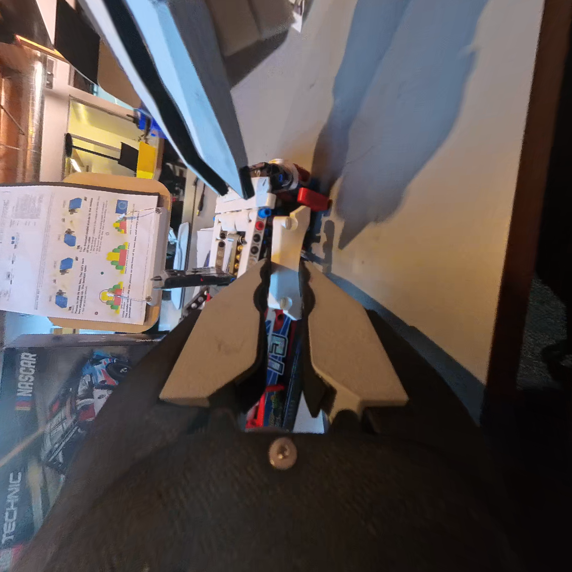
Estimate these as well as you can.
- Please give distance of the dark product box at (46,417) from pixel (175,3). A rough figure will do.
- 57 cm
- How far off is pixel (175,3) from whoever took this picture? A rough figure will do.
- 7 cm
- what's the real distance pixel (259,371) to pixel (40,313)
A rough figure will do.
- 68 cm
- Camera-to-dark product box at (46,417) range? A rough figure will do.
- 40 cm
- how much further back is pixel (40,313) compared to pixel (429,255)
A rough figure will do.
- 40 cm
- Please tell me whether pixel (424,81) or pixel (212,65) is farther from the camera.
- pixel (424,81)
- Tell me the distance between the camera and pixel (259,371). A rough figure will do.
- 7 cm
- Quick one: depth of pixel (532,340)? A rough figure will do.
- 8 cm
